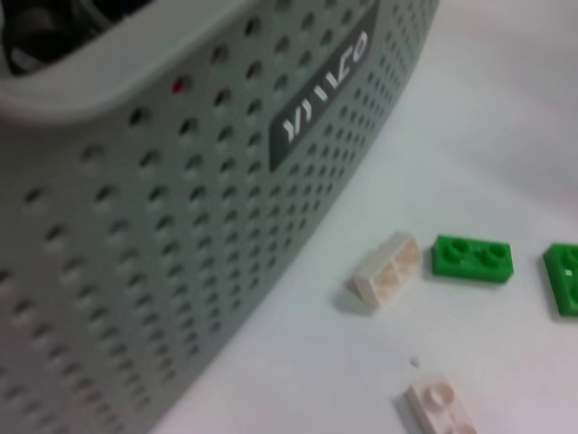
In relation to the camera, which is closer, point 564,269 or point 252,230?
point 252,230

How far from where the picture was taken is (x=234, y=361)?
21.3 centimetres

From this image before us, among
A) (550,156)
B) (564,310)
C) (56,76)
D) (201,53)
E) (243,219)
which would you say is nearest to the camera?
(56,76)

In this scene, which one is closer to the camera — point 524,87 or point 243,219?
point 243,219

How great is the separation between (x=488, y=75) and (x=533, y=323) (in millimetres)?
154

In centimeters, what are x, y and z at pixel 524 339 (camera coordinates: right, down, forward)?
(9.8, 4.8, 22.6)

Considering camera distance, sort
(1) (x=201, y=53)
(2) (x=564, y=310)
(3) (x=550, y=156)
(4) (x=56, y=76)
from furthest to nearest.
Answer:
(3) (x=550, y=156) > (2) (x=564, y=310) > (1) (x=201, y=53) > (4) (x=56, y=76)

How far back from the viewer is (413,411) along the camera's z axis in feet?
0.68

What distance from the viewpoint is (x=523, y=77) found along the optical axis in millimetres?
319

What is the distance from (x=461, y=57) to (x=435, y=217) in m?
0.12

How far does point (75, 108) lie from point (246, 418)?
16.1 cm

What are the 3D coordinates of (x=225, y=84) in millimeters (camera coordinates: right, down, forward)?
(-11, -26, 107)

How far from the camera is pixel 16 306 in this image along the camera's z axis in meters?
0.09

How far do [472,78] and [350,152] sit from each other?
137 mm

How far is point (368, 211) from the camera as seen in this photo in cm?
25.8

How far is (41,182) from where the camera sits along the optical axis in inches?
3.12

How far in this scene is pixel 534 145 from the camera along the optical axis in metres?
0.29

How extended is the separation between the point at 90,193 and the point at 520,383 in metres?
0.19

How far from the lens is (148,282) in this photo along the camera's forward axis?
123 millimetres

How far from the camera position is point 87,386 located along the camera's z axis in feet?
0.41

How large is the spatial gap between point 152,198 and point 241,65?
0.103 ft

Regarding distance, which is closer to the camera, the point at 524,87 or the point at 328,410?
the point at 328,410

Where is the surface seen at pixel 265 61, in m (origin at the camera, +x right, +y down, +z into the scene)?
(-0.004, -0.033, 0.116)
